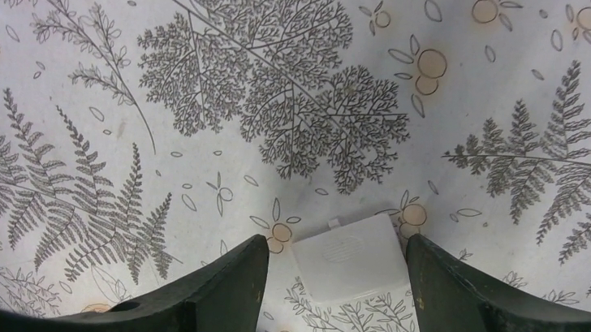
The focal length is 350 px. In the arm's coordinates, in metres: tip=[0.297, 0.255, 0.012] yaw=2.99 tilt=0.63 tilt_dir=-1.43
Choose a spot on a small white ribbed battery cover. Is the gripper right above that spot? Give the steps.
Small white ribbed battery cover: pixel (349, 261)
Spot straight below the gripper: (339, 236)
Offset right in the picture ≈ 0.005 m
Offset up in the picture ≈ -0.012 m
Picture right, in the arm's axes = (cos(yaw), sin(yaw)) = (cos(2.99), sin(2.99)) = (-0.989, 0.151)
Picture up, in the arm's axes = (-sin(yaw), cos(yaw)) = (-0.151, -0.989)
Move = offset right * picture right + offset up * picture up = 0.005 * (-0.989, 0.151) + (-0.012) * (-0.151, -0.989) = (-0.003, 0.013) m
New position = tip + move = (0.297, 0.255) + (-0.003, 0.013) = (0.294, 0.268) m
Length of the move = sqrt((-0.003)^2 + 0.013^2) = 0.013 m
Lined up (within 0.02 m)? 0.013 < 0.02, so yes
